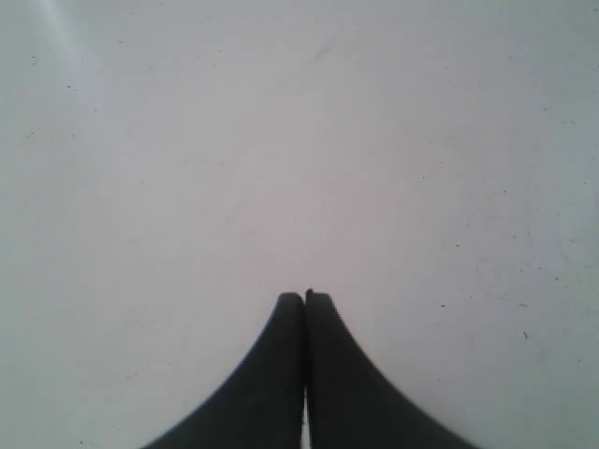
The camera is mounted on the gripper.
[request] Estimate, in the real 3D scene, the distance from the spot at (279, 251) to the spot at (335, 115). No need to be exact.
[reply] about 13 centimeters
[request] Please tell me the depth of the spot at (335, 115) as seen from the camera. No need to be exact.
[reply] about 35 centimeters
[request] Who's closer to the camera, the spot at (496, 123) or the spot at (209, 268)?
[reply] the spot at (209, 268)
